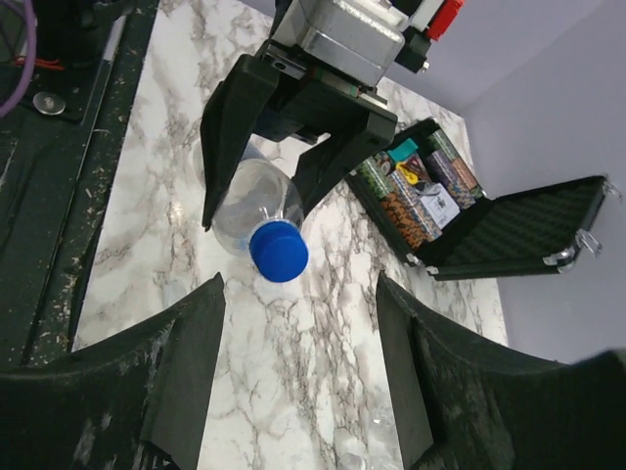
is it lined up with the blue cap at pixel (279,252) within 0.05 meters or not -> yes
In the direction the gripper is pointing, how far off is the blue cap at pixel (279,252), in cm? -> roughly 4 centimeters
